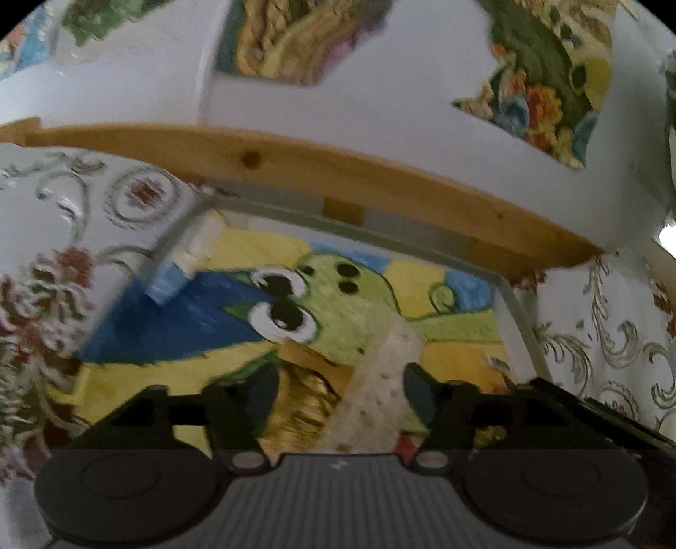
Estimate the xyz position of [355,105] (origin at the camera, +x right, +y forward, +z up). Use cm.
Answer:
(1.7, 32.4, 22.3)

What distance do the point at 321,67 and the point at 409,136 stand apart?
13.7 cm

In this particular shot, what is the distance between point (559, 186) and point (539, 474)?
48.0cm

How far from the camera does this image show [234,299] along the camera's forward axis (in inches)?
9.97

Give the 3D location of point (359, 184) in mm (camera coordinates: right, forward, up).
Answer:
(20, 315, 114)

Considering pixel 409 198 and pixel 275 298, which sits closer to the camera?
pixel 275 298

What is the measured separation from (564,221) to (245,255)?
1.552 feet

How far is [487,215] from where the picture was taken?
331mm

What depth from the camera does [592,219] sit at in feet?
1.303

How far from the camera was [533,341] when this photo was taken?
28.0cm

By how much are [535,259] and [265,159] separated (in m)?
0.355

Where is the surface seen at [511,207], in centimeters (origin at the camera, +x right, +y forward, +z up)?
(20.8, 32.9, 10.4)

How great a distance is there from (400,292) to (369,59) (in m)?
0.276

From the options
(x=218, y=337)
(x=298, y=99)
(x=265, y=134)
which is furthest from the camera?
(x=298, y=99)

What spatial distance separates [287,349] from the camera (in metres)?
0.220

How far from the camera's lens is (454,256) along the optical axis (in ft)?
1.173

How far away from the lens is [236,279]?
270 mm

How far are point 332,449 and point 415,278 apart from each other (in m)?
0.228

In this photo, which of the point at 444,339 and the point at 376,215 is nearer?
the point at 444,339

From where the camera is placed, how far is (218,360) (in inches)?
8.25

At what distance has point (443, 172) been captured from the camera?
0.370m

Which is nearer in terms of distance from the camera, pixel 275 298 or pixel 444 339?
pixel 275 298

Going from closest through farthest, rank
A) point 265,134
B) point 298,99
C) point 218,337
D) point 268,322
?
point 218,337
point 268,322
point 265,134
point 298,99
